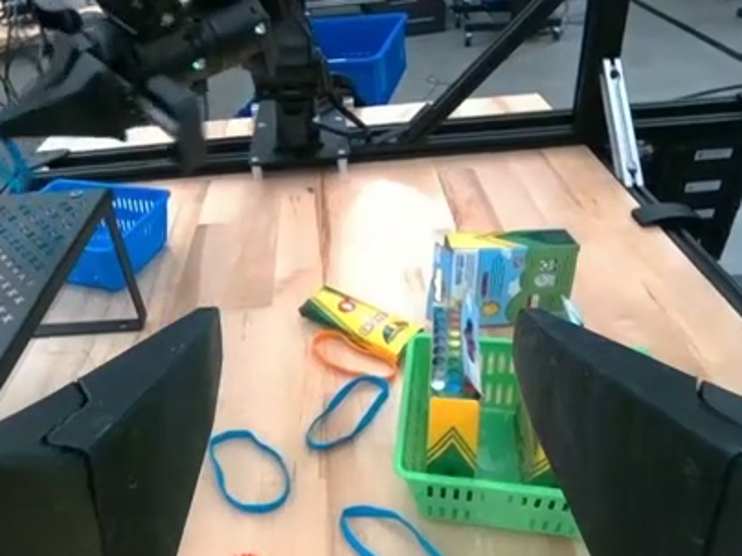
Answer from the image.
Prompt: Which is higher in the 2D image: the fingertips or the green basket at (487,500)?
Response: the fingertips

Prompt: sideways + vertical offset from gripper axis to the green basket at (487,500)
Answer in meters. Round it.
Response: right 0.08 m, down 0.19 m

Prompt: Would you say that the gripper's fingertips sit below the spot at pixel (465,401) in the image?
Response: no

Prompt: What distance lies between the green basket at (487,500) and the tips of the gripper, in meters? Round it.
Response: 0.26 m

